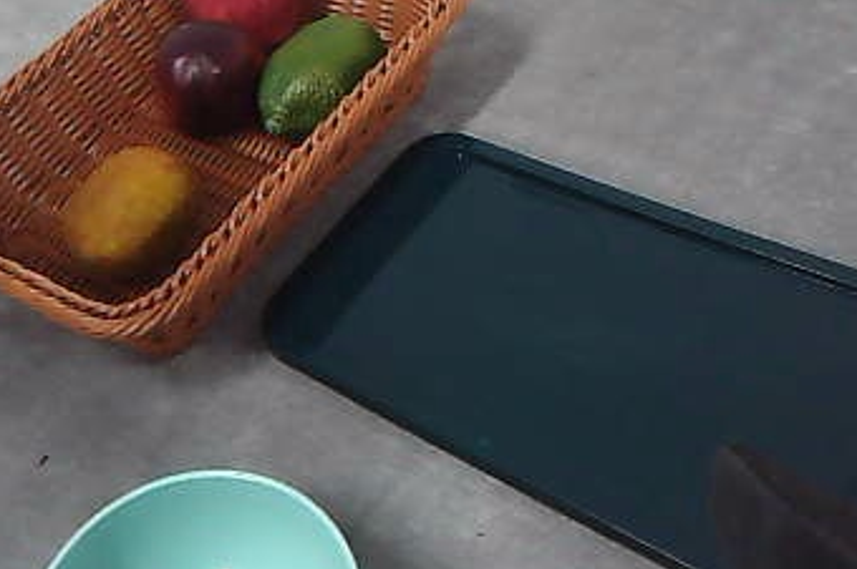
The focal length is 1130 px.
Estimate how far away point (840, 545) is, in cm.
9.7
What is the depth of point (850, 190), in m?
0.53
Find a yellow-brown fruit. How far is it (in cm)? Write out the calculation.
Location: (129, 205)
Edge pixels: (78, 264), (183, 159)
Size in the image = sqrt((183 - 78)^2 + (264 - 159)^2) = 148 px
Real size: about 7.1 cm
Distance from the camera = focal length * real size / size in the image = 1130 * 7.1 / 148 = 54.2 cm
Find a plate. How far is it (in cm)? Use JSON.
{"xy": [616, 341], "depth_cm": 49.2}
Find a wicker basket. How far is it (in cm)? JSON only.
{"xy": [11, 152], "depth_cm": 61.1}
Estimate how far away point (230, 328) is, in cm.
54.2
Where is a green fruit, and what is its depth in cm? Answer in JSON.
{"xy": [318, 71], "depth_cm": 57.4}
